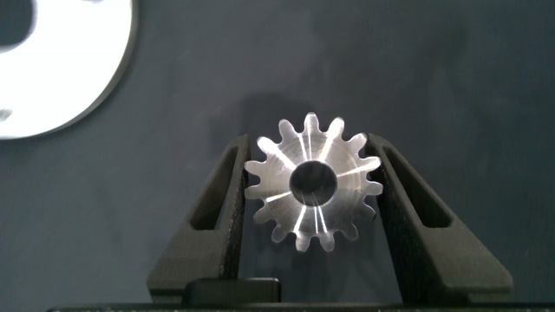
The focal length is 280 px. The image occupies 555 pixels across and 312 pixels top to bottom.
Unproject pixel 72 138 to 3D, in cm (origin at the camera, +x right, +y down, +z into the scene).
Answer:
(-12.0, -1.0, 16.1)

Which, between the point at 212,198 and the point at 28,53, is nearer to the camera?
the point at 212,198

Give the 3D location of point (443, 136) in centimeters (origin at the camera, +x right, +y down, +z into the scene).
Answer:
(9.8, -1.2, 16.9)

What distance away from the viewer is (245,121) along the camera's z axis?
0.163m

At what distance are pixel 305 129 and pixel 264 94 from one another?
0.072 meters

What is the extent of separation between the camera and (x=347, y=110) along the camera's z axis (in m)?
0.165

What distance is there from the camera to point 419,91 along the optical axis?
165 mm

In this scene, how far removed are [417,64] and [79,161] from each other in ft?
0.672

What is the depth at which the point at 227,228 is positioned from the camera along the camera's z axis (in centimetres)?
7.6

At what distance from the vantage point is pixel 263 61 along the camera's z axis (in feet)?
0.523

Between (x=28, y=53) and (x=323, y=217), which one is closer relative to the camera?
(x=323, y=217)

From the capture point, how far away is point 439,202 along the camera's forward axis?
83 millimetres

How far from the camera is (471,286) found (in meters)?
0.062

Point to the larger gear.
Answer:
(313, 181)

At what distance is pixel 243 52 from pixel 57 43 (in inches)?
3.80

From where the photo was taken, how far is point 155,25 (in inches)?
6.09

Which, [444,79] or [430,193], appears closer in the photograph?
[430,193]

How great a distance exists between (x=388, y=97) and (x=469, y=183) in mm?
75
